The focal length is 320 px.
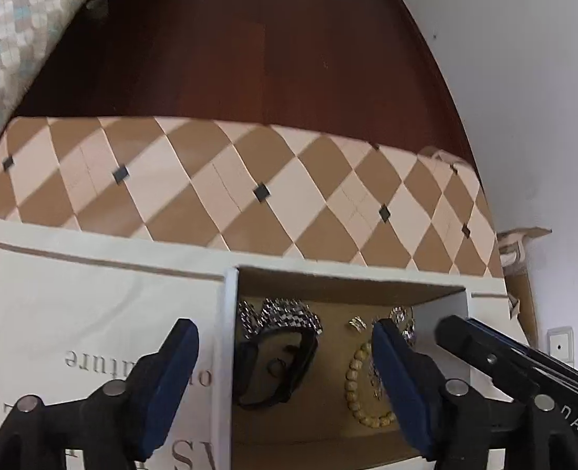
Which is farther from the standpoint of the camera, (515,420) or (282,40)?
(282,40)

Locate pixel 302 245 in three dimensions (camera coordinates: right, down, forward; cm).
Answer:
(1.1, 0.9, 26.6)

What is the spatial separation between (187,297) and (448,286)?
0.19m

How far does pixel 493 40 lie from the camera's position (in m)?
0.84

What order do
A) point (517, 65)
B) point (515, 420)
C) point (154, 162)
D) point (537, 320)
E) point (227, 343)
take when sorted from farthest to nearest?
point (517, 65)
point (537, 320)
point (154, 162)
point (227, 343)
point (515, 420)

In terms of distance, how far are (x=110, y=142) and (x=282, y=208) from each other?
16.4cm

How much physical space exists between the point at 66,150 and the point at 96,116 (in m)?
0.63

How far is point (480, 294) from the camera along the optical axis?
0.32 m

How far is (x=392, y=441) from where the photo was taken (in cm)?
20.1

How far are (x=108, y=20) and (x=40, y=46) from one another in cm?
79.8

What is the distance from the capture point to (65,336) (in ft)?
0.61

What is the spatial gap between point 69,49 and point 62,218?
3.196ft

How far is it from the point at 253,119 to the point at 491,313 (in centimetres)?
75.9

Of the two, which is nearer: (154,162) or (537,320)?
(154,162)

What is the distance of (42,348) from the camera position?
0.573 ft

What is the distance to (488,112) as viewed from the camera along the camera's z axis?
3.012 ft

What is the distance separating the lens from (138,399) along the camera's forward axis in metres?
0.07

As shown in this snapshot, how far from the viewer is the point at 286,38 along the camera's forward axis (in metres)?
1.03

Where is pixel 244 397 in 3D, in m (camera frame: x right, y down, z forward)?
(-0.031, 0.114, 0.206)

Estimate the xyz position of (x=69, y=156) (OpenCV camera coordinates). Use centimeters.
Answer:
(-19.0, -6.8, 22.6)

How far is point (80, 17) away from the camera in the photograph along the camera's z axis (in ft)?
2.62

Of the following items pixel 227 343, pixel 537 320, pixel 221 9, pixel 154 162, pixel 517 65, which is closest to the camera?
pixel 227 343

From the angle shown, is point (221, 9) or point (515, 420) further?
point (221, 9)
